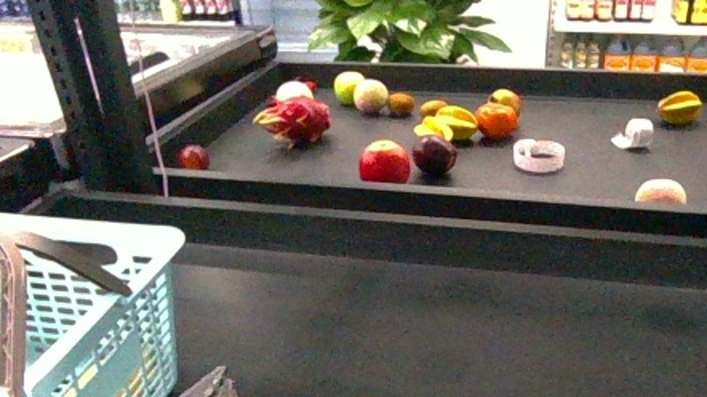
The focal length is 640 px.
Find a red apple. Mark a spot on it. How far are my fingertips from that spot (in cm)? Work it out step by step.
Where the fingertips would meet: pixel (480, 383), depth ~ 10.0 cm
Red apple: pixel (383, 160), depth ~ 111.1 cm
Forward = object depth - fingertip depth = 111.1 - 10.0 = 101.1 cm
Right of the fingertips ~ -9.0 cm
Down from the fingertips ~ -16.0 cm
Total distance = sqrt(forward**2 + right**2 + down**2) = sqrt(101.1**2 + (-9.0)**2 + (-16.0)**2) = 102.8 cm
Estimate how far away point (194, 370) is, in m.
0.751
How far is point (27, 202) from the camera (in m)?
0.975
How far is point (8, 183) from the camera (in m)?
0.939
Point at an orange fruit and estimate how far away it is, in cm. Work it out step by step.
Pixel: (496, 119)
Opposite edges: (477, 120), (517, 120)
Apparent size = 517 - 477 = 40 px
Real size ~ 8.3 cm
Depth = focal length * real size / apparent size = 640 * 8.3 / 40 = 132.8 cm
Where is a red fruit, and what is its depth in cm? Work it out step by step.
Pixel: (296, 120)
Opposite edges: (261, 125), (328, 116)
Apparent size = sqrt((328 - 261)**2 + (125 - 116)**2) = 68 px
Real size ~ 14.0 cm
Depth = focal length * real size / apparent size = 640 * 14.0 / 68 = 131.8 cm
